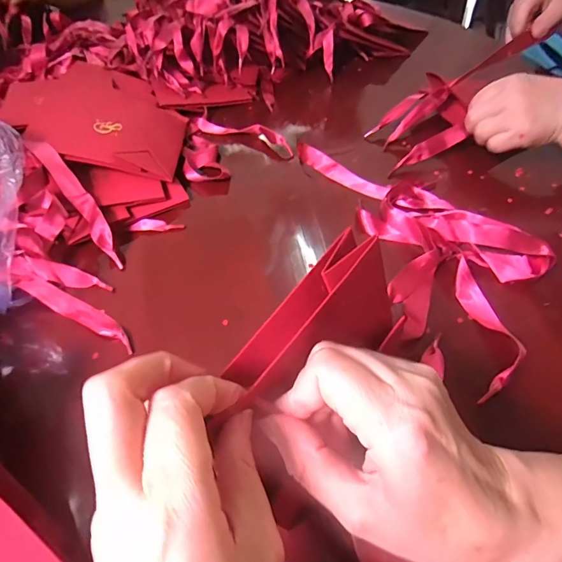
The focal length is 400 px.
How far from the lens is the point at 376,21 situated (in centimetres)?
66.6

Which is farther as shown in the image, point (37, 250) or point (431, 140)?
point (431, 140)

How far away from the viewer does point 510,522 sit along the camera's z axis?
0.156 m

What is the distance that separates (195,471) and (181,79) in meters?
0.631

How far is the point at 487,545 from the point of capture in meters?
0.153

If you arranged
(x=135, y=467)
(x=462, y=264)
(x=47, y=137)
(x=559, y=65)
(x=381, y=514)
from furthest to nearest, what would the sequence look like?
1. (x=559, y=65)
2. (x=47, y=137)
3. (x=462, y=264)
4. (x=381, y=514)
5. (x=135, y=467)

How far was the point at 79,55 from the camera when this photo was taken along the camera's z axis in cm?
63.8

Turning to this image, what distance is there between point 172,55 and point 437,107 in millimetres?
388

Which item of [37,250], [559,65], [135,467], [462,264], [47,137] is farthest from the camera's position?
[559,65]

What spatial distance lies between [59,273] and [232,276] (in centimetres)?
17.3

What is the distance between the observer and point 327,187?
472 mm

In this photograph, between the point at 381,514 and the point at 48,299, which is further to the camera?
the point at 48,299

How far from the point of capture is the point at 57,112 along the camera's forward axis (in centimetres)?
50.2

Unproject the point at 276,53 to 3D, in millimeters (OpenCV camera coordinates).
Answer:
(-6, -346, 604)

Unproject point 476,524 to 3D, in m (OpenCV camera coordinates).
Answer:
(0.074, 0.092, 0.151)

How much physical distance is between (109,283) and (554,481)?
14.95 inches

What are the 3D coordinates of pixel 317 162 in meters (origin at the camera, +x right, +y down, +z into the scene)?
(0.044, -0.145, 0.489)

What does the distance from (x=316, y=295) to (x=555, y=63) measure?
1301 mm

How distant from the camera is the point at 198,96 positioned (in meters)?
0.595

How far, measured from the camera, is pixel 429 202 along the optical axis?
0.428m

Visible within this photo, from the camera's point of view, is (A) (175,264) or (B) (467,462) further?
(A) (175,264)

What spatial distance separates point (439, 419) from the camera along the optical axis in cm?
15.5

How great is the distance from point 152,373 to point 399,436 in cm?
9.3
